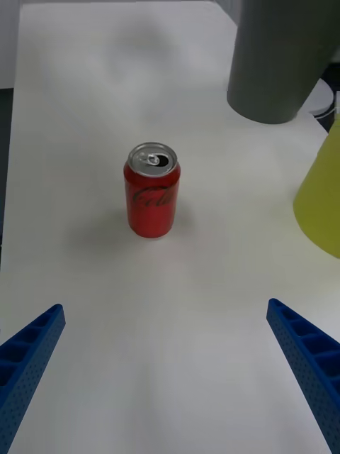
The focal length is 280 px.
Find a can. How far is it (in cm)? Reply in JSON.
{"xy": [151, 177], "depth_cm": 29.5}
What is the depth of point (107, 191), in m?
0.433
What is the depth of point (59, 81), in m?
0.593
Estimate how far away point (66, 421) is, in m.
0.264
